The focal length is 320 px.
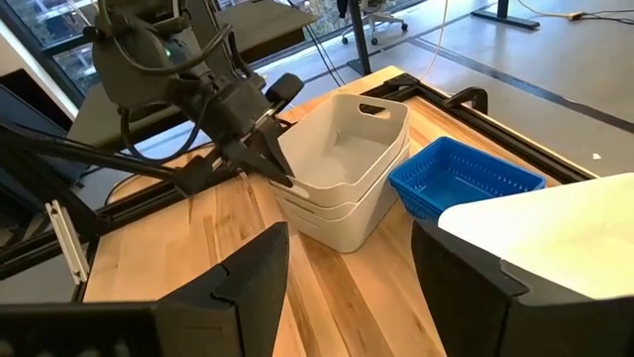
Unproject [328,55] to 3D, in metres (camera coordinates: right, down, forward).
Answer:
(0.052, -1.300, 3.383)

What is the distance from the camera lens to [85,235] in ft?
2.001

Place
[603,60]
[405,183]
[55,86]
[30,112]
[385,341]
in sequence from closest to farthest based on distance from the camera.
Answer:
[385,341] < [405,183] < [603,60] < [30,112] < [55,86]

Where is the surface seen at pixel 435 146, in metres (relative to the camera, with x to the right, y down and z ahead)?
(0.170, -0.048, 0.486)

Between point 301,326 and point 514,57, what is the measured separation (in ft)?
9.192

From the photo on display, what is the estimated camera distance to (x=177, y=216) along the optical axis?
0.610m

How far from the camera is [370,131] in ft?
1.732

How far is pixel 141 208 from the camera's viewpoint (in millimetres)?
634

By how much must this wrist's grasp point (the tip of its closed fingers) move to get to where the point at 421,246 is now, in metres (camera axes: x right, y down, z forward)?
(0.019, 0.002, -0.013)

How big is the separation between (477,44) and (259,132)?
119.20 inches

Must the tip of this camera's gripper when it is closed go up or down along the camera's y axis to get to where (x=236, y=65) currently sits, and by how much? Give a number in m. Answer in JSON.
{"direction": "up", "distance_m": 0.140}

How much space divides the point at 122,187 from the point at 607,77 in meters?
2.622

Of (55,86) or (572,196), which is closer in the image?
(572,196)

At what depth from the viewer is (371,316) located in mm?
375

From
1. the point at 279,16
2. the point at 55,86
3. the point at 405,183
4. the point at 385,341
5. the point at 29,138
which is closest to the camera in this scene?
the point at 385,341

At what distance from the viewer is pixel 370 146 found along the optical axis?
0.536 meters

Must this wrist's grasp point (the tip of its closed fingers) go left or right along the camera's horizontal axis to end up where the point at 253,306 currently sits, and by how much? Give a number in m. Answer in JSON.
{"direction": "left", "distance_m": 0.025}

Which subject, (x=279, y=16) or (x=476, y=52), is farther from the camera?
(x=476, y=52)

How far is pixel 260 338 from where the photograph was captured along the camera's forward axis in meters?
0.073

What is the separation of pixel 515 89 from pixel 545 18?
1237 mm

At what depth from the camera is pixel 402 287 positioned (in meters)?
0.392

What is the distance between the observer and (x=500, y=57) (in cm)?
250.7

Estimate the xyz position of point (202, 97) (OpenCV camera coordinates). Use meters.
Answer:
(-0.119, -0.079, 0.314)

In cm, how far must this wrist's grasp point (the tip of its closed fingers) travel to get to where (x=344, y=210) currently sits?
28.5

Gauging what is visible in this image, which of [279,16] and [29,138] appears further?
[279,16]

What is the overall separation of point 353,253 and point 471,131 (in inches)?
12.61

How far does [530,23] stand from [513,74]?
0.901 metres
